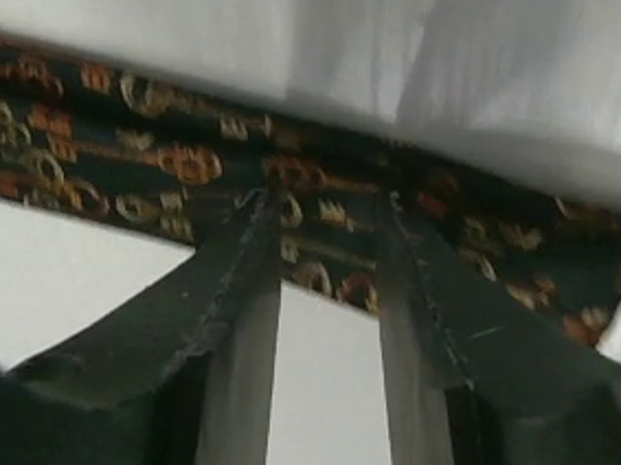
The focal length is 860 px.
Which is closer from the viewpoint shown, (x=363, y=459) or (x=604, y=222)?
(x=604, y=222)

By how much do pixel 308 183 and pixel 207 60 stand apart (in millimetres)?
30

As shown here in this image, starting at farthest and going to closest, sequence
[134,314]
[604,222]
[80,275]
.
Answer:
1. [80,275]
2. [604,222]
3. [134,314]

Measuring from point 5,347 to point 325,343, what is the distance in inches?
3.91

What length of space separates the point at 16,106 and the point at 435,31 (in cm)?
8.1

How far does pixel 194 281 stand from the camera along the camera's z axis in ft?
0.422

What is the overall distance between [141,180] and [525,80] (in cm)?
7.7

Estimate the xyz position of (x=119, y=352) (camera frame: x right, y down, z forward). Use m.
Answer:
(-0.021, 0.014, 0.100)

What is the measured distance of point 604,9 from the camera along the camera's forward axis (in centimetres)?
12.8

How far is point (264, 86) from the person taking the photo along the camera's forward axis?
158mm

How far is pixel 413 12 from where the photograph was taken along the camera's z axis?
0.137 meters

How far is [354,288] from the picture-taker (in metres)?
0.181

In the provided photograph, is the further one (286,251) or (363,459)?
(363,459)

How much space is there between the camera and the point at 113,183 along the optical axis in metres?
0.173

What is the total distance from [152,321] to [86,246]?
0.104 metres

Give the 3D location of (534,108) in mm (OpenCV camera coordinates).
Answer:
(39, -21, 146)

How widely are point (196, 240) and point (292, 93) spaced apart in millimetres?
41

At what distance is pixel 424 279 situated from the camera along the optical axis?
12.1cm

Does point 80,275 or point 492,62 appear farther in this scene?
point 80,275

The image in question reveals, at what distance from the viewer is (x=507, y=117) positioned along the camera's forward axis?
149mm

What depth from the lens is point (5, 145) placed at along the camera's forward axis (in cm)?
17.3

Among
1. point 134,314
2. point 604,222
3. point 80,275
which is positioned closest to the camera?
point 134,314

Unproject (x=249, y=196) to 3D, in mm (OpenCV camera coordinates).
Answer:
(-11, -7, 166)
